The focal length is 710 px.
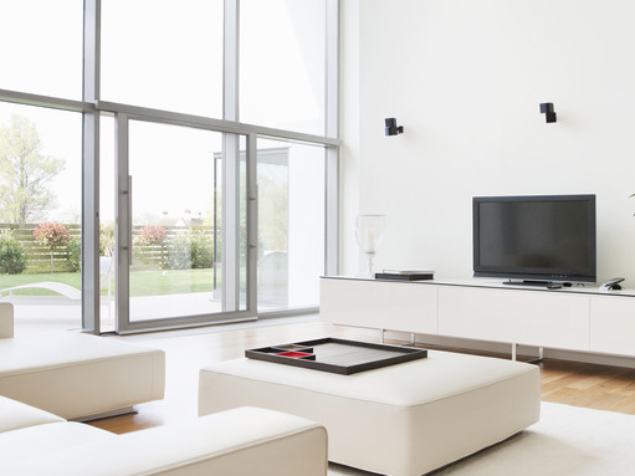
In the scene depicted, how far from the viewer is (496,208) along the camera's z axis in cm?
500

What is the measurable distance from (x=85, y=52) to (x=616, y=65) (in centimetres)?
387

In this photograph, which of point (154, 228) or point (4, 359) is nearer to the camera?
point (4, 359)

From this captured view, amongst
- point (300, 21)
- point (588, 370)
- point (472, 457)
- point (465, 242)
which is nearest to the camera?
point (472, 457)

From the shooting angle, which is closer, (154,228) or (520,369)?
(520,369)

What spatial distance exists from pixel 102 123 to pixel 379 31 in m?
2.43

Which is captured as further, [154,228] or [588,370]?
[154,228]

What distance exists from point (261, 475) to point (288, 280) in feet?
19.1

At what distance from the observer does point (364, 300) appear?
531 centimetres

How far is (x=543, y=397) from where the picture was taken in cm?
361

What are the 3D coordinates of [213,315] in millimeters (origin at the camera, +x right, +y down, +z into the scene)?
(-922, 682, 6346)

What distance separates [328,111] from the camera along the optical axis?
24.5 feet

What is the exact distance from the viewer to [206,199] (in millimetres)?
6386

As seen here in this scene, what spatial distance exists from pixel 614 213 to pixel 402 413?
3.05 metres

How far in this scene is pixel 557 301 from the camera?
14.1 feet

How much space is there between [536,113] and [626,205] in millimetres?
935

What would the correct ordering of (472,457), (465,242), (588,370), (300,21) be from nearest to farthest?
1. (472,457)
2. (588,370)
3. (465,242)
4. (300,21)

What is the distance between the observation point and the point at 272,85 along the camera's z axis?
704 centimetres

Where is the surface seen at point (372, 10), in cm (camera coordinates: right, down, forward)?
(48, -198, 617)

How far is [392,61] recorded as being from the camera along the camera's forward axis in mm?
5975

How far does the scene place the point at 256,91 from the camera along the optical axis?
6876mm

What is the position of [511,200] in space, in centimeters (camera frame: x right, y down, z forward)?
(135, -26, 492)

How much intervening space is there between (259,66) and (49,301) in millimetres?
2997
